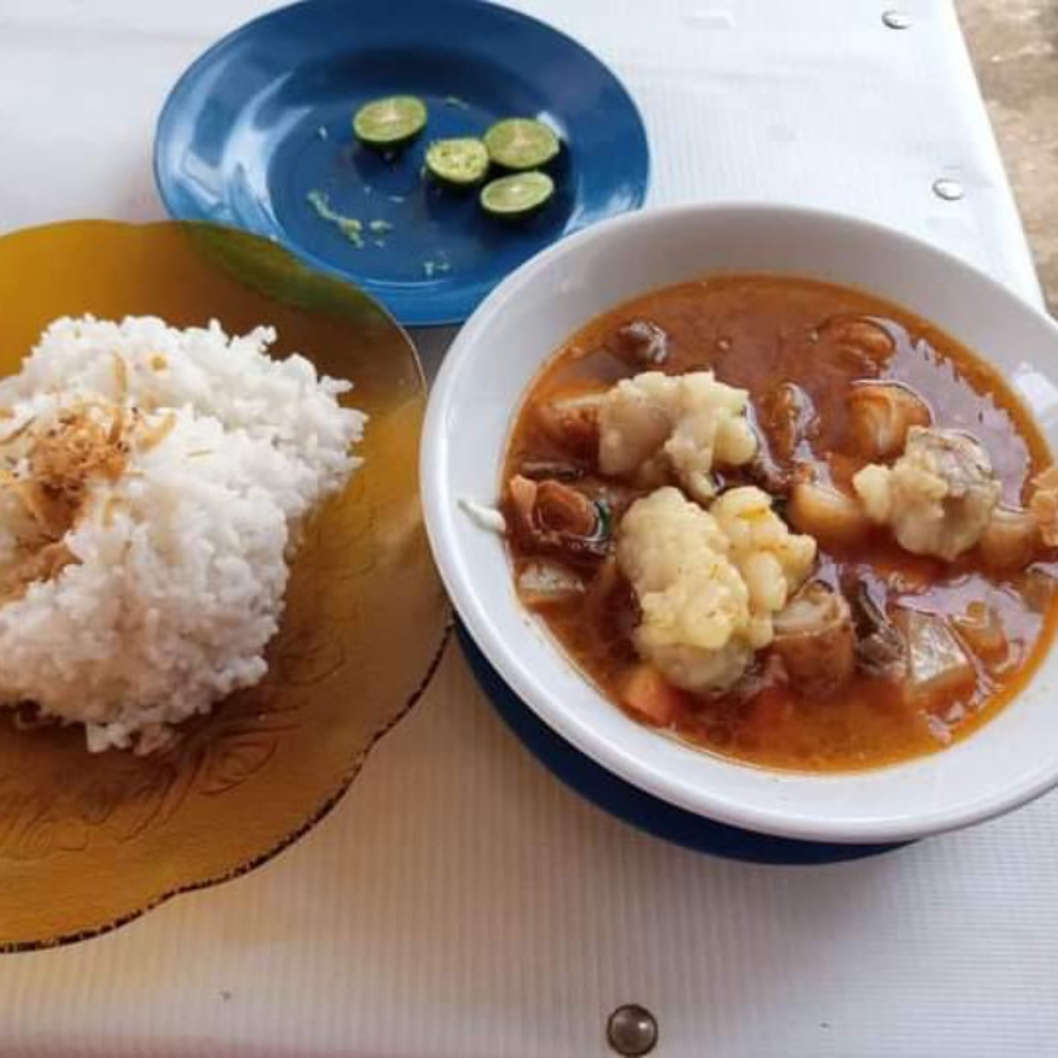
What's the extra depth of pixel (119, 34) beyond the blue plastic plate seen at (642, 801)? 10.9 inches
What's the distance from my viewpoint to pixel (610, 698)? 26.5 inches
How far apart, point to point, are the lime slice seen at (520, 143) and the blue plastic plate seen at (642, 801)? 13.1 inches
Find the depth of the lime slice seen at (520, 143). 34.4 inches
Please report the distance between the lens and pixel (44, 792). 25.5 inches
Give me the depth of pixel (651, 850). 26.8 inches
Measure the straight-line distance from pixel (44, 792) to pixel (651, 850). 7.7 inches
